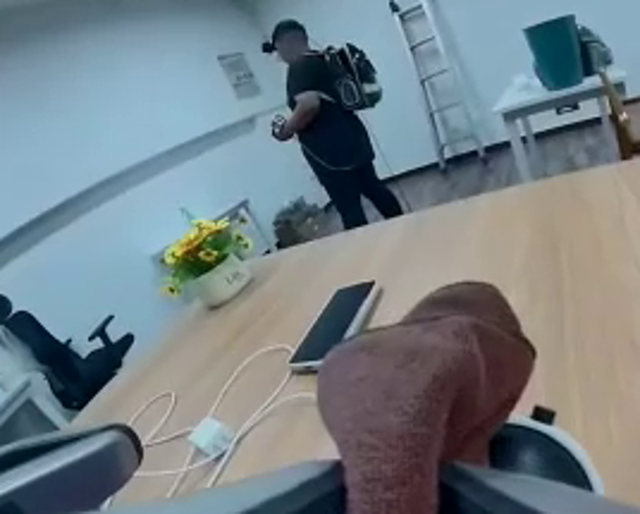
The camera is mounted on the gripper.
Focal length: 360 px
1. Estimate the camera's range to the surface at x=192, y=175.
(A) 5.9 ft (B) 10.9 ft
B
2. Quick check: how far is the surface at x=323, y=147 from the rust-brown cloth at x=407, y=457?
(A) 13.0 ft (B) 3.7 ft (C) 6.9 ft
C
3. Need the farther of the rust-brown cloth at x=407, y=457 and the surface at x=626, y=5 from the camera.
(A) the surface at x=626, y=5 (B) the rust-brown cloth at x=407, y=457
A
4. Depth of the surface at x=323, y=147 from the viewer?
(A) 4.3 ft (B) 2.7 ft (C) 1.7 ft (D) 6.8 ft
D
5. Given the surface at x=569, y=106 and the surface at x=316, y=27, return the one farther from the camera.
(A) the surface at x=569, y=106 (B) the surface at x=316, y=27
B
6. From the surface at x=316, y=27, how far is the surface at x=228, y=398?
(A) 14.5 ft (B) 6.9 ft (C) 4.7 ft (D) 10.0 ft
A
